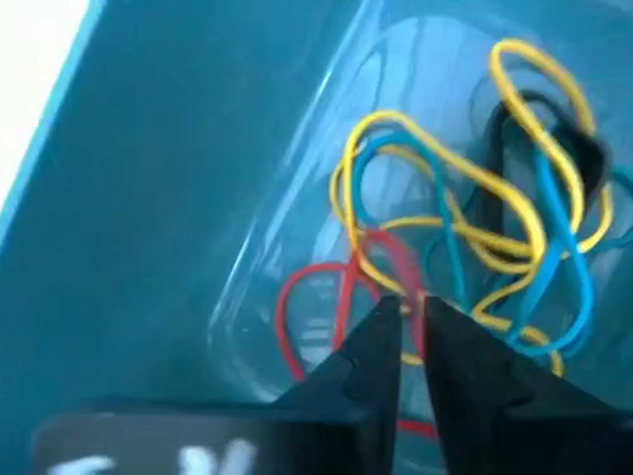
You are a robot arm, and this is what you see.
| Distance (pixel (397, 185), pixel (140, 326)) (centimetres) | 8.7 |
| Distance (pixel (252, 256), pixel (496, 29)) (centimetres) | 10.9 |
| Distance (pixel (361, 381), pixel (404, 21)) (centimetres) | 12.0 |
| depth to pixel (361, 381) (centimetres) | 6.2 |
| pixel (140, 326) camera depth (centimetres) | 12.0 |
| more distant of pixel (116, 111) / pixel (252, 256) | pixel (252, 256) |
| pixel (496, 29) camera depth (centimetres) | 13.1 |
